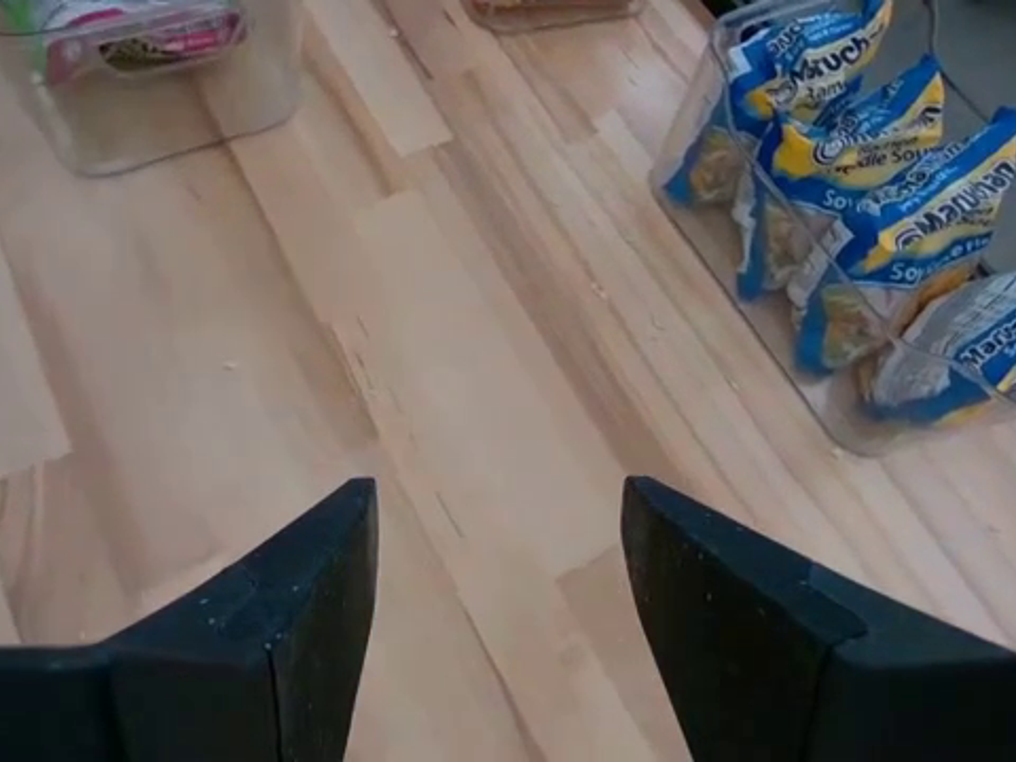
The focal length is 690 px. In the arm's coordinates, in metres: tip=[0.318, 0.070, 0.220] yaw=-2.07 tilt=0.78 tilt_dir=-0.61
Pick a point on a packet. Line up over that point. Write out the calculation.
Packet: pixel (911, 240)
Spot straight below the gripper: (412, 626)
Gap right in the picture ≈ 0.247 m
Gap up in the picture ≈ 0.182 m
Picture right, in the arm's axes = (cos(yaw), sin(yaw)) = (cos(-2.07), sin(-2.07)) = (-0.479, -0.878)
Picture up, in the arm's axes = (-sin(yaw), cos(yaw)) = (0.878, -0.479)
Move = gap right × picture right + gap up × picture up = 0.247 × (-0.479, -0.878) + 0.182 × (0.878, -0.479) = (0.041, -0.304) m
Goal = tip + move = (0.318, 0.070) + (0.041, -0.304) = (0.359, -0.234) m
Length of the move = √(0.041² + (-0.304)²) = 0.307 m
Lined up to begin with (within 0.02 m)? 0.307 ≥ 0.02, so no
